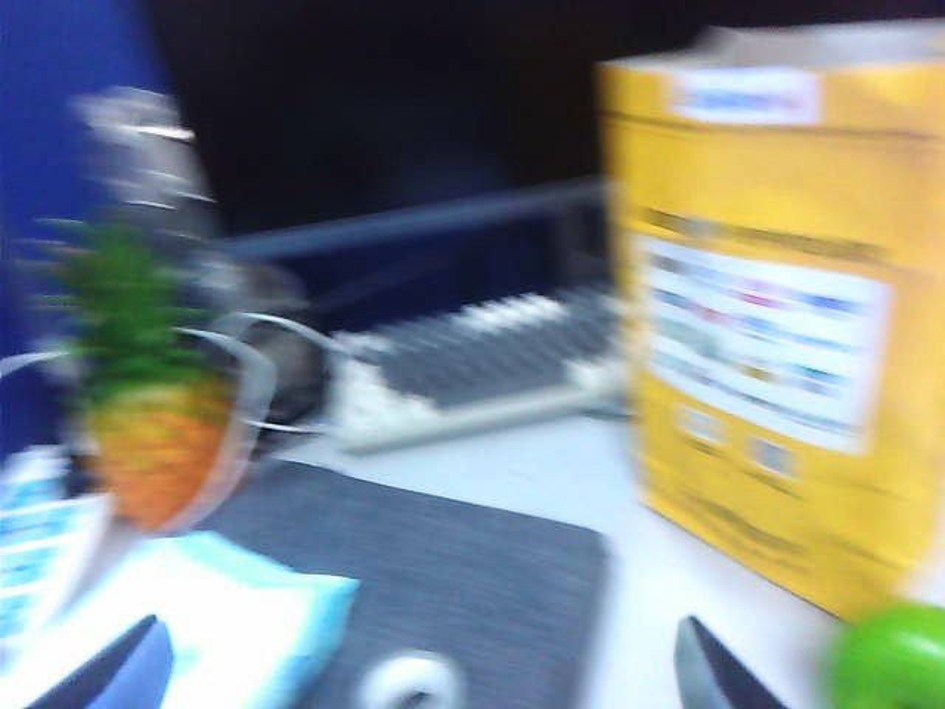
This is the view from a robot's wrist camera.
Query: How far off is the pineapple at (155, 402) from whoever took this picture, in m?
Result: approximately 0.438m
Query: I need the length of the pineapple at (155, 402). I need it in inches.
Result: approximately 7.7in
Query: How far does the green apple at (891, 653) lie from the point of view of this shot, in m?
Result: approximately 0.265m
